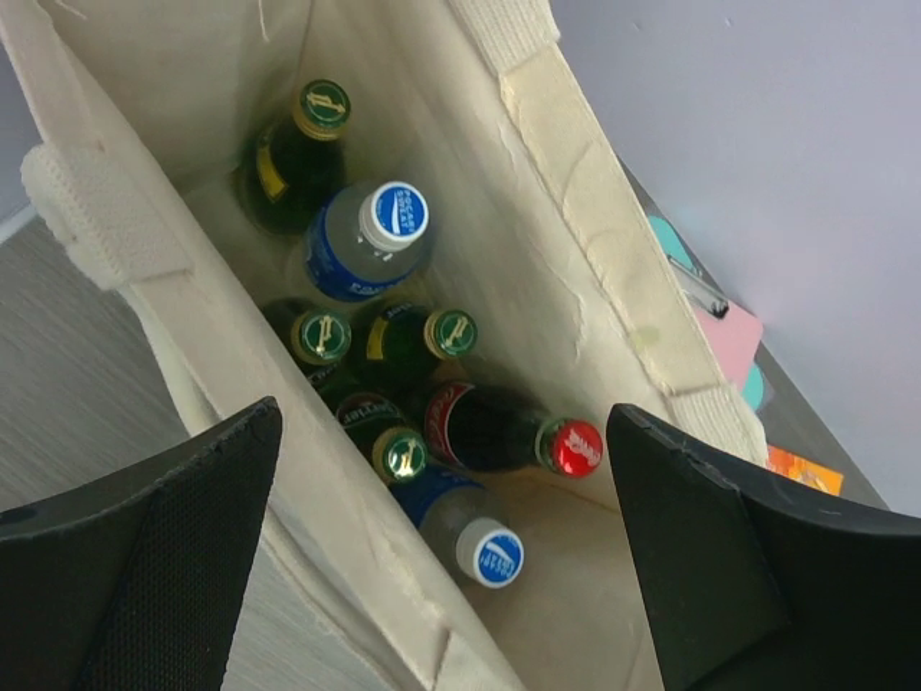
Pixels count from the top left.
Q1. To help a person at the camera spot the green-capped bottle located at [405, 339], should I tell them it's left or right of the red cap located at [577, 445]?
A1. left

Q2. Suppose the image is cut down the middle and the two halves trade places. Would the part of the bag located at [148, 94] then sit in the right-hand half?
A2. yes

